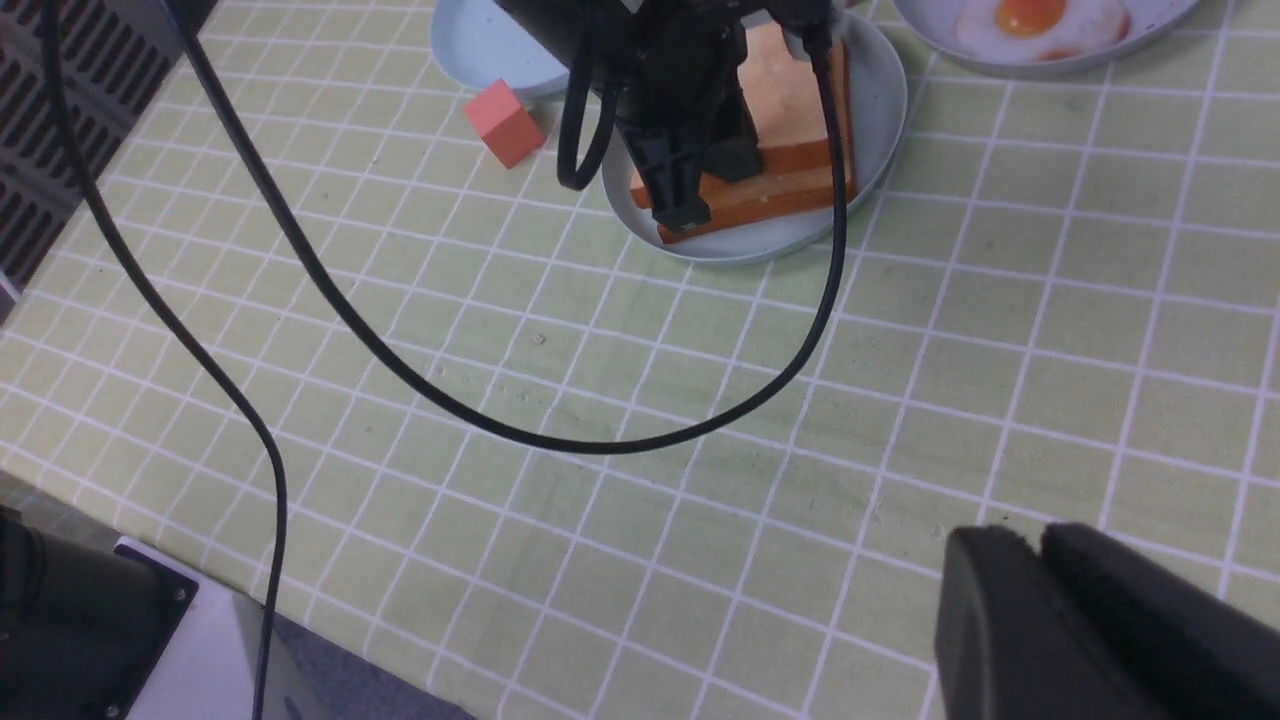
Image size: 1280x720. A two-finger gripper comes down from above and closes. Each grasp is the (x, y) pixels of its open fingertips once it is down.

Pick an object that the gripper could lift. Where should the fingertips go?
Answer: [[74, 302], [171, 205]]

